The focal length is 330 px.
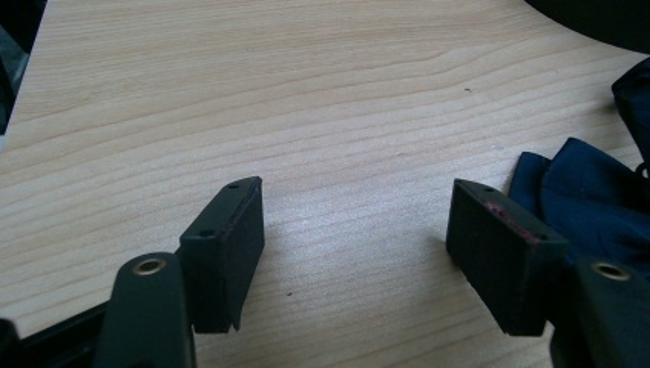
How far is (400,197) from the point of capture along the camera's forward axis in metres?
0.115

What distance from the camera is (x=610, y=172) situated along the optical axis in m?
0.115

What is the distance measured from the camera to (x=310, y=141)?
0.127m

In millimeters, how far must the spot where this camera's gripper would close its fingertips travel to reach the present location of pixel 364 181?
11

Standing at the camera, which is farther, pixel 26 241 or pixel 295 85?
pixel 295 85

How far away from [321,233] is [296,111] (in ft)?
0.176

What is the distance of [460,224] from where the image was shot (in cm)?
8.6

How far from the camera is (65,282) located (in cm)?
10.0

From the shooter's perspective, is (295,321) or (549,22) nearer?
(295,321)

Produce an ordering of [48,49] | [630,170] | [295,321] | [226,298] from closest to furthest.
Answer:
[226,298]
[295,321]
[630,170]
[48,49]

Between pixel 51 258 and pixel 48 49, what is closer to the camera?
pixel 51 258

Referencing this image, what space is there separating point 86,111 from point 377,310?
136mm

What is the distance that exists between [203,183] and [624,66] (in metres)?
0.189

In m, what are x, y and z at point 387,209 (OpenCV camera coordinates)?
(0.021, 0.008, 0.113)

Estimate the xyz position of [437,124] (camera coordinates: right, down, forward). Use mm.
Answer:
(44, -24, 132)

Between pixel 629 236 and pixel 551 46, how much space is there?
106 mm

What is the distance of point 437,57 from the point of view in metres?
0.152

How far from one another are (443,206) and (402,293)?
0.111ft

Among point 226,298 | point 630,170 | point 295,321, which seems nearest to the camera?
point 226,298

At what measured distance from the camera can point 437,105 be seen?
137 millimetres

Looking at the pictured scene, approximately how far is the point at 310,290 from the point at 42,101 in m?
0.136

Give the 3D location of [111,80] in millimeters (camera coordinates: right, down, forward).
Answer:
(-93, -45, 143)

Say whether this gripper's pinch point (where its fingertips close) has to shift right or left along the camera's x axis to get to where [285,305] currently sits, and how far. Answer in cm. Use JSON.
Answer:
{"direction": "left", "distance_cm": 2.1}

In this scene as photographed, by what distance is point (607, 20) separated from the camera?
0.151 m

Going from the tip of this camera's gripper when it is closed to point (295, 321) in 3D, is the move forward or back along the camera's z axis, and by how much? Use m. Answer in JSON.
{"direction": "back", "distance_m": 0.018}

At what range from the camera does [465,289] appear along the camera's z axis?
3.93 inches

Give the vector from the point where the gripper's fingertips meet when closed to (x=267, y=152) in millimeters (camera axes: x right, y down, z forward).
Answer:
(-31, -19, 11)
